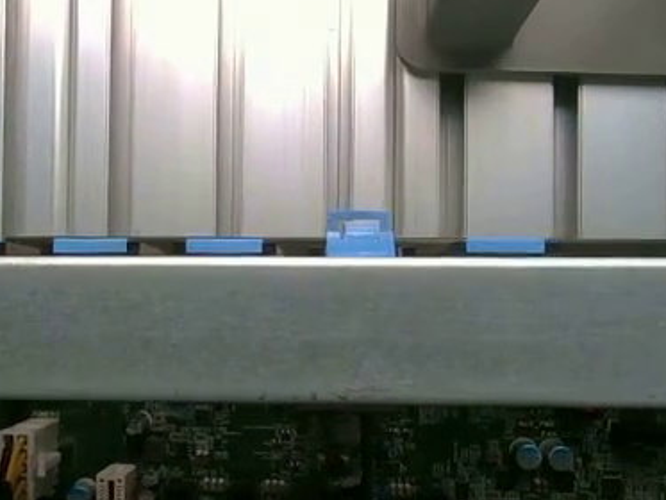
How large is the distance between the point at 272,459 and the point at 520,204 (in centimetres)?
12.3

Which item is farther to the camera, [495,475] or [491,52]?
[491,52]

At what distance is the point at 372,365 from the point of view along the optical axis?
80 millimetres

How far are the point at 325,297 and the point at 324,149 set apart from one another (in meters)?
0.178

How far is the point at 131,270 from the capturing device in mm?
81

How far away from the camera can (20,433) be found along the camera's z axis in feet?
0.676

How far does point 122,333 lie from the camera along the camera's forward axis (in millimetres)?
81

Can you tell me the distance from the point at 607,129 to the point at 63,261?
219mm

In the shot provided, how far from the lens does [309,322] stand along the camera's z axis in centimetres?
8.1

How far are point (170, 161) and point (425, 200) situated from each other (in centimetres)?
9.2

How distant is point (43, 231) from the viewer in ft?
0.823

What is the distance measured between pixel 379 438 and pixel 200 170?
0.369ft

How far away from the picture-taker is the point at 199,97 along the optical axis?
255mm

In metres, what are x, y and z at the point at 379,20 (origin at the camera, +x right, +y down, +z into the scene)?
(0.016, -0.081, 0.257)

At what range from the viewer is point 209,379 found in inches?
3.16

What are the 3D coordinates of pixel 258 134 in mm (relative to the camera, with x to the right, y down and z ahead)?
(-27, -41, 254)

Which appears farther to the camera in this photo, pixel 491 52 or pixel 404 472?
pixel 491 52

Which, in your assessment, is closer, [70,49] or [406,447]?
[406,447]

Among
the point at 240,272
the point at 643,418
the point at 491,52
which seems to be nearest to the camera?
the point at 240,272

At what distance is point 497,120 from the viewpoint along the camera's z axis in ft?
0.833

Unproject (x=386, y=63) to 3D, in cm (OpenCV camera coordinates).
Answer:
(1.9, -6.6, 25.6)

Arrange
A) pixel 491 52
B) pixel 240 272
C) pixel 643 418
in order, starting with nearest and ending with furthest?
pixel 240 272 → pixel 643 418 → pixel 491 52

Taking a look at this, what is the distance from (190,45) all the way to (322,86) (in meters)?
0.050
